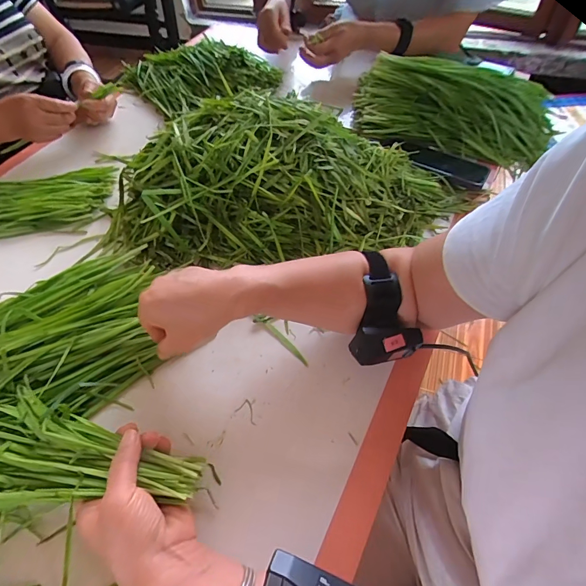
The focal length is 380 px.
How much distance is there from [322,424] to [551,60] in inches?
94.94

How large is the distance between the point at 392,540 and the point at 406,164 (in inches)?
19.37

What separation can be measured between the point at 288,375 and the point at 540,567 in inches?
10.05

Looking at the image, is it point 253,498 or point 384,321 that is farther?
point 384,321

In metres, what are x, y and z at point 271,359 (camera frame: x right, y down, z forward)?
(-0.024, 0.076, 0.428)

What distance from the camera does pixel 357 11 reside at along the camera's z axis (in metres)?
1.123

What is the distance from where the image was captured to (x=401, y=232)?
516 millimetres

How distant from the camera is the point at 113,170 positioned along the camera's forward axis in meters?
0.654

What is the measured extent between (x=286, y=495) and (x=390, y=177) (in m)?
0.407

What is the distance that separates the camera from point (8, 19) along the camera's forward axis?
2.539 feet

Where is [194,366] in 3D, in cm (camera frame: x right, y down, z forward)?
(-11.1, 8.3, 42.6)

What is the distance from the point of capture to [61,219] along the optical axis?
0.574m

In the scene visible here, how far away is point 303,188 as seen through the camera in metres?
0.482

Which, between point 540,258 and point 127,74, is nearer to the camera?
point 540,258

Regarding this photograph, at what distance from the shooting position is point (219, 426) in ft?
1.273

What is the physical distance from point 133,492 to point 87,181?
516mm

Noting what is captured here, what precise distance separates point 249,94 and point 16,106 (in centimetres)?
40.9

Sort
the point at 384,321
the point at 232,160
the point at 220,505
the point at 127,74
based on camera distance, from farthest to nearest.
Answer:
the point at 127,74 → the point at 232,160 → the point at 384,321 → the point at 220,505

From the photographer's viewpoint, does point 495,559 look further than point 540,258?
Yes

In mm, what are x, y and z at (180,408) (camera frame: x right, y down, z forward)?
(-120, 122, 401)

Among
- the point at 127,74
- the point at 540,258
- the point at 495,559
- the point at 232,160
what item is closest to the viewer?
the point at 540,258

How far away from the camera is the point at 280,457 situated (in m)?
0.367

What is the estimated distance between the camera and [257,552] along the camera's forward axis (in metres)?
0.318
